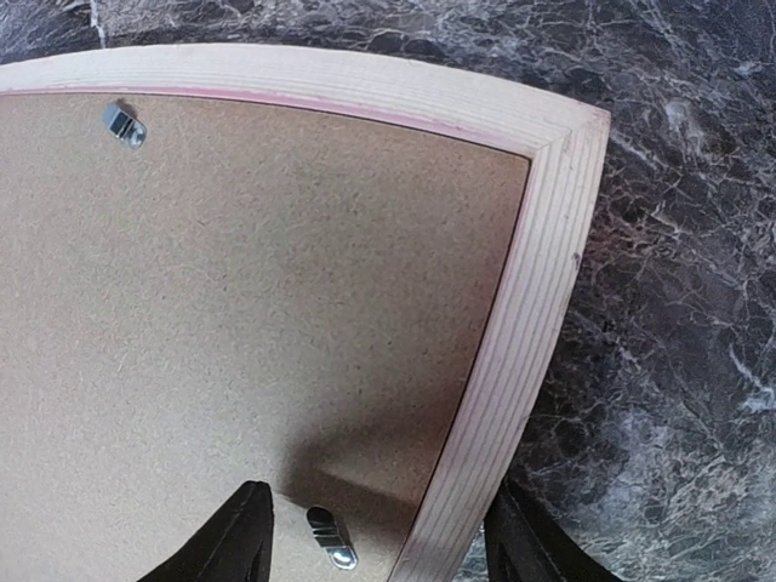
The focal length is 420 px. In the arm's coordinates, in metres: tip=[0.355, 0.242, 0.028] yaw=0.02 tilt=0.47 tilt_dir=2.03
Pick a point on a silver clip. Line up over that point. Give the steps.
Silver clip: pixel (327, 532)
Going straight down, the gripper lands at: (388, 479)
Offset right in the picture: about -0.017 m
Offset up in the picture: about -0.018 m
Picture right, in the arm's axes = (cos(yaw), sin(yaw)) = (cos(0.02), sin(0.02)) = (1.000, 0.020)
Picture up, in the arm's axes = (-sin(yaw), cos(yaw)) = (-0.020, 1.000)
Move = offset right * picture right + offset up * picture up = -0.017 * (1.000, 0.020) + (-0.018) * (-0.020, 1.000) = (-0.017, -0.018) m
New position = tip + move = (0.355, 0.242) + (-0.017, -0.018) = (0.338, 0.224) m
Distance to move = sqrt((-0.017)^2 + (-0.018)^2) = 0.025 m
Lined up already (within 0.02 m)? 0.025 >= 0.02, so no
